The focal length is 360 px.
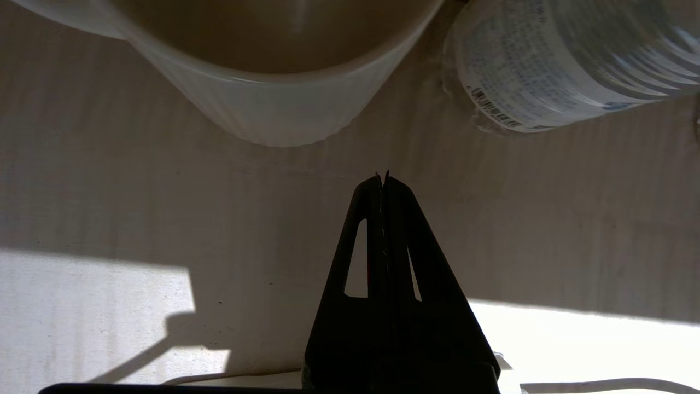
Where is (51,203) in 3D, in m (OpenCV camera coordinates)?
(-0.134, 0.003, 0.167)

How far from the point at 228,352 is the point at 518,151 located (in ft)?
0.64

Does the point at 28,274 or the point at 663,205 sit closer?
the point at 28,274

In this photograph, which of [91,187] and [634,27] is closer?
[634,27]

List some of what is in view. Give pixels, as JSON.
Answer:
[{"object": "water bottle", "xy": [547, 71]}, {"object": "white mug", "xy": [274, 109]}]

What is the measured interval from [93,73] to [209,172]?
6.9 centimetres

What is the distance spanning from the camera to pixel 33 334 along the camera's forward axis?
164mm

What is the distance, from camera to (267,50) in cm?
17.5

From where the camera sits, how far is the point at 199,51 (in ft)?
0.55

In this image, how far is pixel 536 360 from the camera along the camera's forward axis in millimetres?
209

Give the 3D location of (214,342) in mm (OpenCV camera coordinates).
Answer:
(-64, 71, 178)

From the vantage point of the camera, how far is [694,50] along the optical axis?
84mm

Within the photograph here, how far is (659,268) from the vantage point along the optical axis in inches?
8.86

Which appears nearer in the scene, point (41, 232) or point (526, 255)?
point (41, 232)

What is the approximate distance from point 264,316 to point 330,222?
58 millimetres

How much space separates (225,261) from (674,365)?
0.28 meters

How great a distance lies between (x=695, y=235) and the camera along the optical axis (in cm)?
22.9

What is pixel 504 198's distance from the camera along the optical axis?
21.1cm
